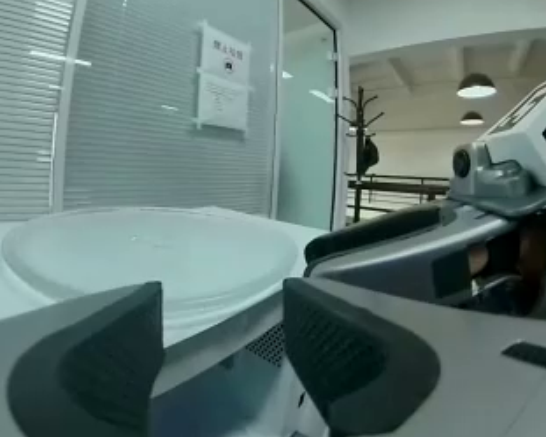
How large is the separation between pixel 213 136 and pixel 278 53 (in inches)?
26.19

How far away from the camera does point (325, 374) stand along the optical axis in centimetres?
8.4

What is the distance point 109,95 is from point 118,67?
0.343 ft

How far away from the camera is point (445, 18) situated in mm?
1534

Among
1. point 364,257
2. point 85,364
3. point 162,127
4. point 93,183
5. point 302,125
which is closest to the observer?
point 85,364

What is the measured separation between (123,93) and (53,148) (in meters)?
0.292

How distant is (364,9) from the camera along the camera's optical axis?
5.951 feet

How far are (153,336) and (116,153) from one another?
0.840 m

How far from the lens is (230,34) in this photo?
100.3 centimetres

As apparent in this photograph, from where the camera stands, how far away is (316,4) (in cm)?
151.7

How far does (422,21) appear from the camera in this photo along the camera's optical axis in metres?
1.631

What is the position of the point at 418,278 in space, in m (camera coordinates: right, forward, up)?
(0.059, 0.108, -0.026)

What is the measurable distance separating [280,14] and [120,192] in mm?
1302

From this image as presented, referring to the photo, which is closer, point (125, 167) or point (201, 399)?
point (201, 399)

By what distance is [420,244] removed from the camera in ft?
0.360

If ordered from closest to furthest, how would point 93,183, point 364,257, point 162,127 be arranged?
point 364,257
point 93,183
point 162,127

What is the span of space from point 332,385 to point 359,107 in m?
2.093

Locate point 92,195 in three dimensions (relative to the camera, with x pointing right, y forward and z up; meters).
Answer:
(-0.563, 0.713, 0.050)

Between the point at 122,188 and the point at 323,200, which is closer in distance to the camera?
the point at 122,188

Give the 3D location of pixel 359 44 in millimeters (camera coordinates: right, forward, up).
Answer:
(782, 1905, 1399)

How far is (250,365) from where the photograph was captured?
11.13 inches

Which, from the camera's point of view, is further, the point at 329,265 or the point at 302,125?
the point at 302,125

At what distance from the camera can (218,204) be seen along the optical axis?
1.149m
